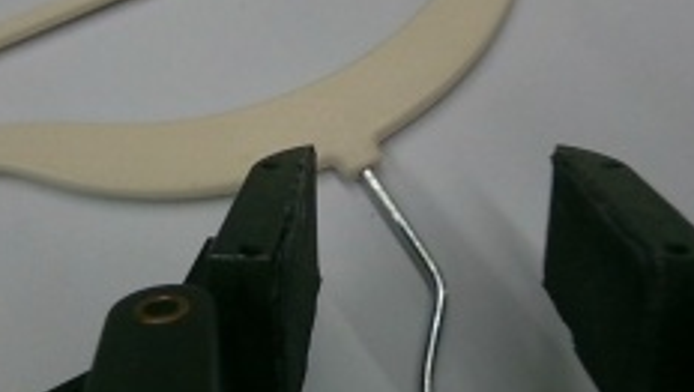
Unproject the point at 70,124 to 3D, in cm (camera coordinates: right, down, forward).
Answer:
(-5.7, -1.5, 13.7)

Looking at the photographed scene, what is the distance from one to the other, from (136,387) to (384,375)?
6.3 cm

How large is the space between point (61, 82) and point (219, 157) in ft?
0.150

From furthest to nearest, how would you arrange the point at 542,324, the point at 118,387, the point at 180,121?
the point at 180,121 → the point at 542,324 → the point at 118,387

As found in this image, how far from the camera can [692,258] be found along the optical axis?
66mm

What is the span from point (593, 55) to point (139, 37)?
10.2cm

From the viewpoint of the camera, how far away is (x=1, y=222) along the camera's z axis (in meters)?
0.131

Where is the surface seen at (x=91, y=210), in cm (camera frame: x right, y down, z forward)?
(-5.0, 0.3, 13.0)

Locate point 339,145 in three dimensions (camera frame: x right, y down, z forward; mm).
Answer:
(-1, -10, 129)

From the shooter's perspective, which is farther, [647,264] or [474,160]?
[474,160]

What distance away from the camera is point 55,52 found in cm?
15.0

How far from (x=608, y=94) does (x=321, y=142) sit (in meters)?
0.061

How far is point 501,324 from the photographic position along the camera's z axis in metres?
0.114

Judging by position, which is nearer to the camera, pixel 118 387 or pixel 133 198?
pixel 118 387

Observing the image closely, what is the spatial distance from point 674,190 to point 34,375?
0.395 ft

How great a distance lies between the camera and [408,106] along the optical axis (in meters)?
0.132

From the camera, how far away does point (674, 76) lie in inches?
5.26

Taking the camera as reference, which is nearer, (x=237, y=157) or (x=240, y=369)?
(x=240, y=369)

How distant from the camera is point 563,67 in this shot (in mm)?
137

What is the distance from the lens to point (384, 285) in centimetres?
11.9

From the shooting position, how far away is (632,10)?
14.2 centimetres

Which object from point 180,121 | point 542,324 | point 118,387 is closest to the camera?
point 118,387

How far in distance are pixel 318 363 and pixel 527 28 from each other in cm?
8.5
